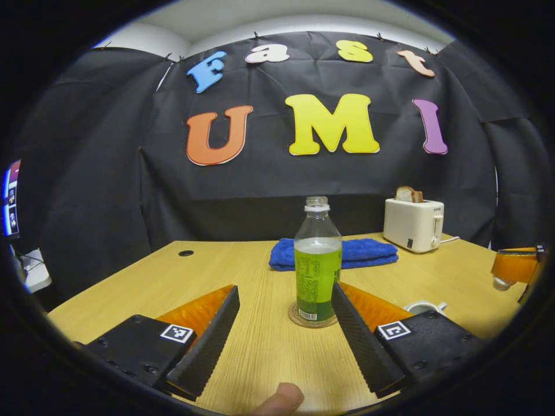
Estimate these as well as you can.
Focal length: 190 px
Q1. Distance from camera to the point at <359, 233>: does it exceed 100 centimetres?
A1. No

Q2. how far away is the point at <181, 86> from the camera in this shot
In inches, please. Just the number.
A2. 26.8

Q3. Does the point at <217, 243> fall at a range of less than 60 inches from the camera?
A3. Yes

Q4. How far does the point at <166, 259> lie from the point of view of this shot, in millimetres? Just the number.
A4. 475

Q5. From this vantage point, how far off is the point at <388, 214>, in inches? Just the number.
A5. 20.4

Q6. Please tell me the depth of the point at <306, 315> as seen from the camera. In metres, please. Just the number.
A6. 0.204

